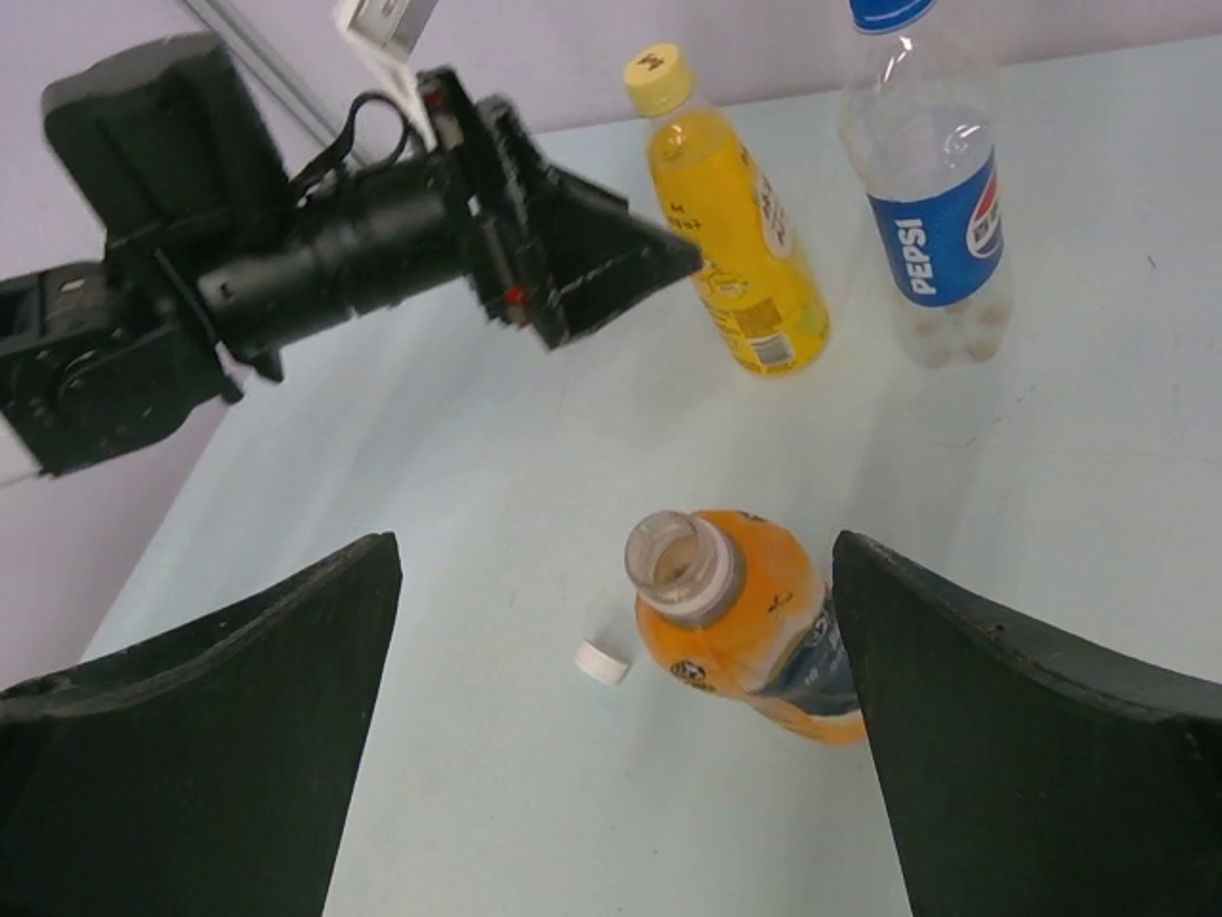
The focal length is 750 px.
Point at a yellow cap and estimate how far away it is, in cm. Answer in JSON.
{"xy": [659, 81], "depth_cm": 33.3}
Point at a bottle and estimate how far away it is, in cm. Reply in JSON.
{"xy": [757, 287], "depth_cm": 42.1}
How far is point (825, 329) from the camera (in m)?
0.482
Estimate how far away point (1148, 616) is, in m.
0.341
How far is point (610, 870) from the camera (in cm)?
40.1
